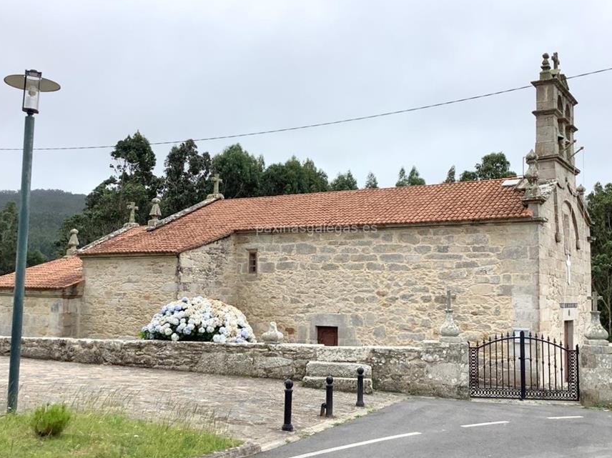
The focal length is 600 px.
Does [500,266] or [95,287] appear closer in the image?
[500,266]

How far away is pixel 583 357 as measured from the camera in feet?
38.2

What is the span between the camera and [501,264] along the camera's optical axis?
16.2 m

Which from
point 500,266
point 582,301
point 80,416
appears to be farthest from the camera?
point 582,301

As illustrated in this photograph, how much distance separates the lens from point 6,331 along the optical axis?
68.1ft

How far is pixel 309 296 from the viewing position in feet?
62.2

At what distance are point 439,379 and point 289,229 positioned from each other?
27.6ft

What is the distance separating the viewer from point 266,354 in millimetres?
13534

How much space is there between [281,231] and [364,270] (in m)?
3.21

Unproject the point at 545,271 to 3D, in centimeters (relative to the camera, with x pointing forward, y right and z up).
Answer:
(1598, 638, -114)

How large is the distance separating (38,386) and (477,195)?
1283 cm

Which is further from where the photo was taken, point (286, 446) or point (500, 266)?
point (500, 266)

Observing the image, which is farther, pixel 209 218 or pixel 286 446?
pixel 209 218

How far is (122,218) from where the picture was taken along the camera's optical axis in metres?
41.2

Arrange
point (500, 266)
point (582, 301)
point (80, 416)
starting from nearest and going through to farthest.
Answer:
1. point (80, 416)
2. point (500, 266)
3. point (582, 301)

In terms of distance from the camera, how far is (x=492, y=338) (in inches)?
627

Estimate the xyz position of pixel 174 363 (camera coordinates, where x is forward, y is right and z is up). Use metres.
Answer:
(14.39, -3.13, -3.19)

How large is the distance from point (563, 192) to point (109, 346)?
1371 centimetres

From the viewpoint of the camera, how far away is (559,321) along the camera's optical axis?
17092 mm

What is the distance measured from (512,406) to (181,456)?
724 cm

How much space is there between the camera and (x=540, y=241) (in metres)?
15.8

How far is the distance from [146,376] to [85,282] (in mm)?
8347

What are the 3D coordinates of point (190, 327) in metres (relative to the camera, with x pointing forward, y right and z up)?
(14.84, -2.83, -2.42)
